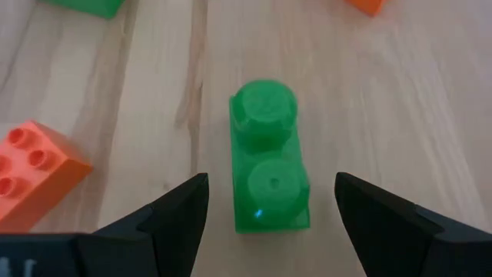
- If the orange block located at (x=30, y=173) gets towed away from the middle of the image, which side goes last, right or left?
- right
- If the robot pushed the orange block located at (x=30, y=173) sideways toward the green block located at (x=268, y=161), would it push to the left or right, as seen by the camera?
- right
